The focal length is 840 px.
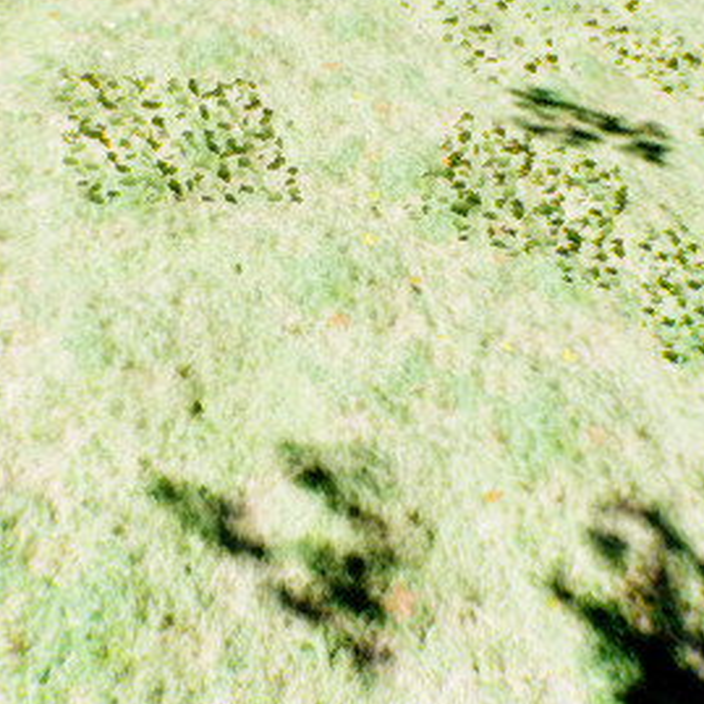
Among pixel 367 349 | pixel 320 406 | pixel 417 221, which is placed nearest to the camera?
pixel 320 406

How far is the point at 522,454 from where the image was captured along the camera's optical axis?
4.59 meters

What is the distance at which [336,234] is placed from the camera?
213 inches

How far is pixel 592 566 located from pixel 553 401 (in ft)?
3.18

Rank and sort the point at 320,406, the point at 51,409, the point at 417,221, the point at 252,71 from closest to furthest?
the point at 51,409
the point at 320,406
the point at 417,221
the point at 252,71

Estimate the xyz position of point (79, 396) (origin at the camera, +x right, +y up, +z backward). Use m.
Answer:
(-1.37, -0.20, -4.20)

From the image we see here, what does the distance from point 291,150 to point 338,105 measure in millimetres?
782

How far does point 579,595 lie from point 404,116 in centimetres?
387

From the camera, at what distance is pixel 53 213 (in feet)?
16.3

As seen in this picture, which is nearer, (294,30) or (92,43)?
(92,43)

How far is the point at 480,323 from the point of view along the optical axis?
5170 mm

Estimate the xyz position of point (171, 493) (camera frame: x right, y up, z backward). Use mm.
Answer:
(-846, -627, -3984)

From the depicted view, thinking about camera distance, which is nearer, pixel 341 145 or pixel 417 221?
pixel 417 221

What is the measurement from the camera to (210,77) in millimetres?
6303

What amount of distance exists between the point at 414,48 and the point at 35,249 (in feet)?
13.5

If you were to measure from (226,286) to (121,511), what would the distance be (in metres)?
1.53

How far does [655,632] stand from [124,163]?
4047mm

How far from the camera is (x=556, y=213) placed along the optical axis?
6.09 meters

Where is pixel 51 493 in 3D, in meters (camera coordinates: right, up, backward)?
(-1.36, -0.61, -3.85)

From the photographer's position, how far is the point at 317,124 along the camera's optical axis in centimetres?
619

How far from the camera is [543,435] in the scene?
4.71 metres

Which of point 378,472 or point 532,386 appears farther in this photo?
point 532,386

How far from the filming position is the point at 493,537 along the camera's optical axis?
423 cm
